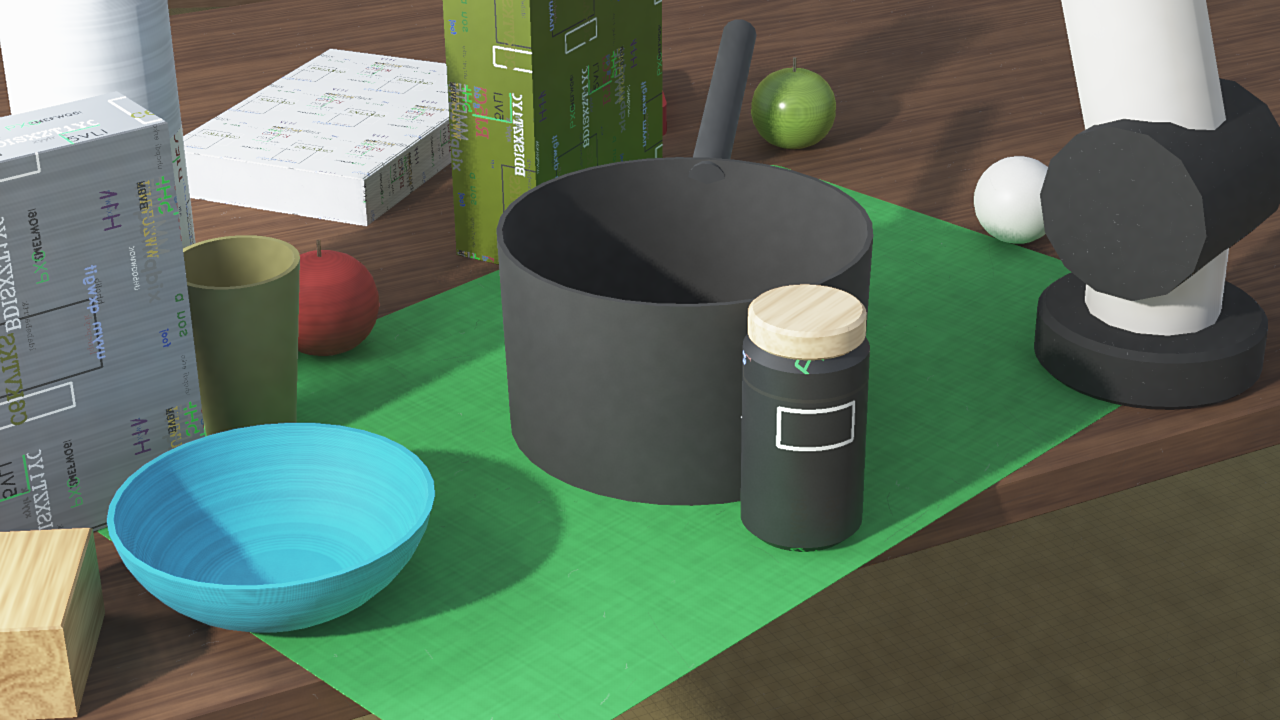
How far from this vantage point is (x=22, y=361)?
999 millimetres

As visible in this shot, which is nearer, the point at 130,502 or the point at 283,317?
the point at 130,502

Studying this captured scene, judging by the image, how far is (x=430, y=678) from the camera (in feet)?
3.094

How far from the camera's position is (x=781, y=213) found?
1.191m

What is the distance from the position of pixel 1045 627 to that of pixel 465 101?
1029 millimetres

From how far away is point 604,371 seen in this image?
41.31 inches

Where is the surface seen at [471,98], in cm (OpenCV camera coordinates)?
(-10.5, -16.3, 130.3)

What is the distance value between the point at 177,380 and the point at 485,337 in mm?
244

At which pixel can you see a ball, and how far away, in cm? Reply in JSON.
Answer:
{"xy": [1011, 199], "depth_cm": 133.5}

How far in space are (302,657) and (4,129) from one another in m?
0.289

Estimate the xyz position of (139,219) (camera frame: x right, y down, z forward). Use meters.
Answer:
(-0.242, -0.068, 1.010)

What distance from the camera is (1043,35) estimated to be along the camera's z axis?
175.6 cm

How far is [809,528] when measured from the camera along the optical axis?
40.24 inches

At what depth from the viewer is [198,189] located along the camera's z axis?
4.765ft

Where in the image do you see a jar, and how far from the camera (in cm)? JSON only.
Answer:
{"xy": [804, 417], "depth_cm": 99.4}

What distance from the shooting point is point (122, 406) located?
1.042 m

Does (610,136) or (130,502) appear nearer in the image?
(130,502)

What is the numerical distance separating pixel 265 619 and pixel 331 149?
570mm

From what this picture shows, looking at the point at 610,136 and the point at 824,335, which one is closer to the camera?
the point at 824,335
